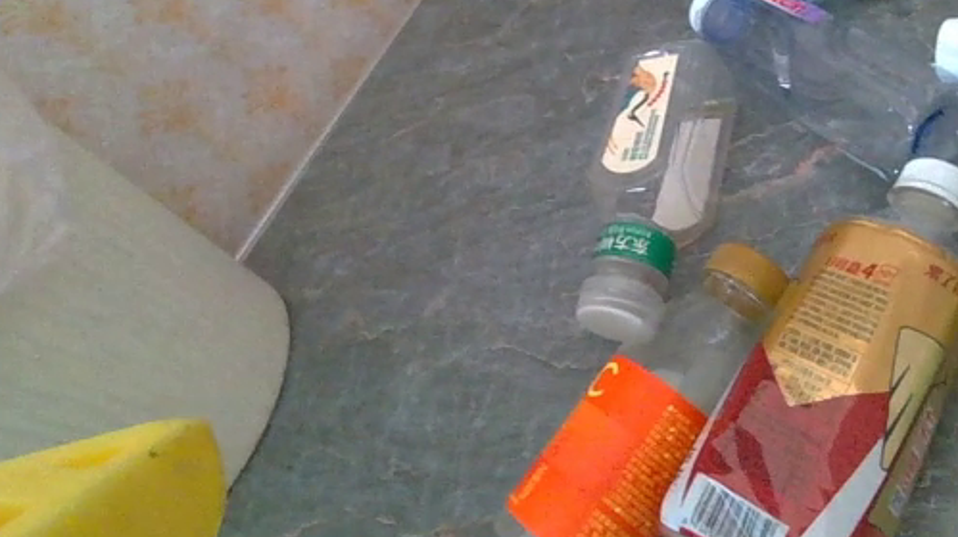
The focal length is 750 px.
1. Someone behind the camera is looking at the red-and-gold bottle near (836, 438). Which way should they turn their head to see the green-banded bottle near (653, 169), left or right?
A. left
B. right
A.
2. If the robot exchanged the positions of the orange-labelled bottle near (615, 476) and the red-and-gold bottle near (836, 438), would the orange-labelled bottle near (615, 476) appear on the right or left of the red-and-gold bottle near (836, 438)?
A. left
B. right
B.
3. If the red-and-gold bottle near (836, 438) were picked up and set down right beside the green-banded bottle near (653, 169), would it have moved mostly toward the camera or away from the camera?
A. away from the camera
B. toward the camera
A.
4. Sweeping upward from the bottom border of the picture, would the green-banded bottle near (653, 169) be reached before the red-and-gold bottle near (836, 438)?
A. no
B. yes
A.
